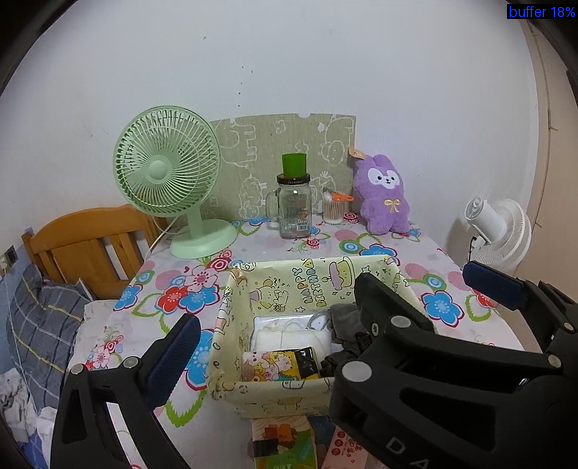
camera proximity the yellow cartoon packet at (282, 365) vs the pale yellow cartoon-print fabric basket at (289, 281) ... The yellow cartoon packet
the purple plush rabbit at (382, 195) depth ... 49.4 centimetres
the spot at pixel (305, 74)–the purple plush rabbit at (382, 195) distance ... 36.7 centimetres
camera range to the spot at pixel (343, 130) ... 51.8 centimetres
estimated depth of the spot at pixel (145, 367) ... 6.4 centimetres
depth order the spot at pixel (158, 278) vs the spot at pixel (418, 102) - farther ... The spot at pixel (418, 102)
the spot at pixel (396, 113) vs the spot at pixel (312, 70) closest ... The spot at pixel (312, 70)
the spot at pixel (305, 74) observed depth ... 42.9 centimetres
